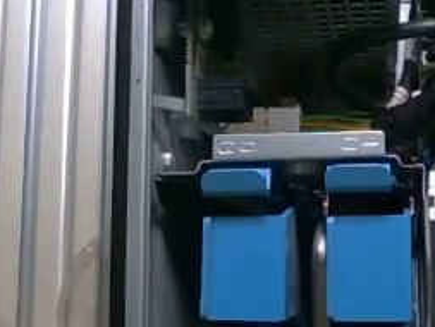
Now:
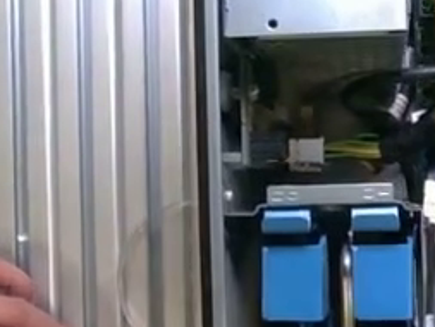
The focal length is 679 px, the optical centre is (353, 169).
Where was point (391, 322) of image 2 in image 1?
[381, 326]
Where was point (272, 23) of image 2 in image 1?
out of view
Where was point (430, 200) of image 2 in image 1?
out of view
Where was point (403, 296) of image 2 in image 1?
[398, 291]
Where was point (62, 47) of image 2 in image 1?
[12, 41]
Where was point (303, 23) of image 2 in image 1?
out of view
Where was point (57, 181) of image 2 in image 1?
out of view
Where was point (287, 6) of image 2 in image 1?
out of view
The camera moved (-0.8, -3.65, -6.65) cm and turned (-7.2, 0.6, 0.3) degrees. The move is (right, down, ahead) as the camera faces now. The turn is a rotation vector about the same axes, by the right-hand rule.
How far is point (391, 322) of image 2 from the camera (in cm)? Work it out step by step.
Same point in image 1: (381, 326)
Lens distortion: small
With the camera's turn undone = (381, 326) rotated by (7.2, -0.6, -0.3) degrees = (374, 238)
Shift in y = 238 - 322 = -84 px
Pixels from centre = 238 - 169 = 69 px
Depth = (focal length * move down - pixels from centre * move ahead) / shift = (679 * (-3.65) - 69 * (-6.65)) / (-84) = (-2478.35 - (-458.85)) / (-84) = -2019.5 / (-84) = 24.0 cm
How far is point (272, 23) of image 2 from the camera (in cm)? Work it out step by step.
Same point in image 1: out of view, so can't triangulate
Estimated depth ~ 23.2 cm
